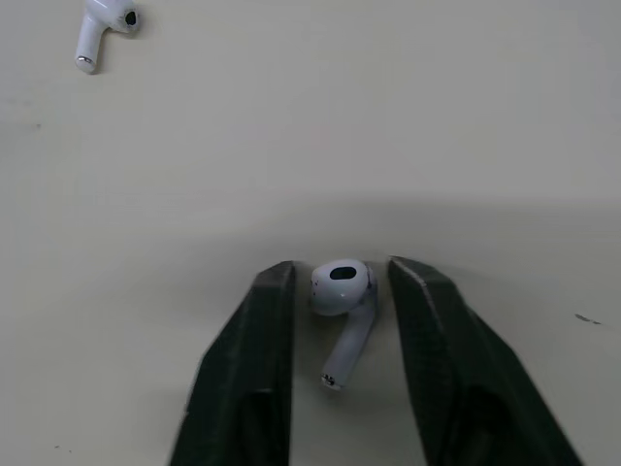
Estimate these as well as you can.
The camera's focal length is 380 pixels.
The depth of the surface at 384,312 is 10 centimeters.
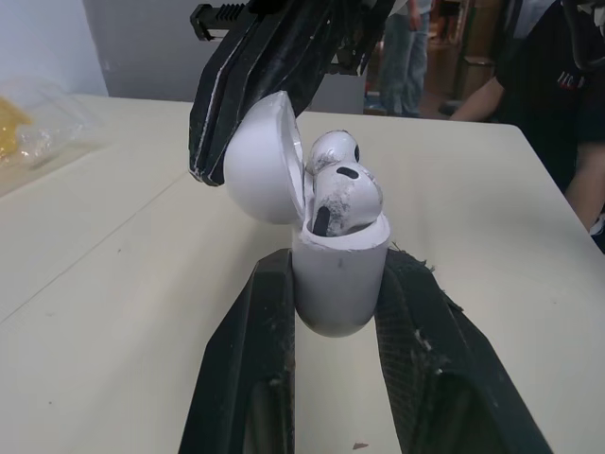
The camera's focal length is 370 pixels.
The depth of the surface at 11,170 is 40 centimeters.
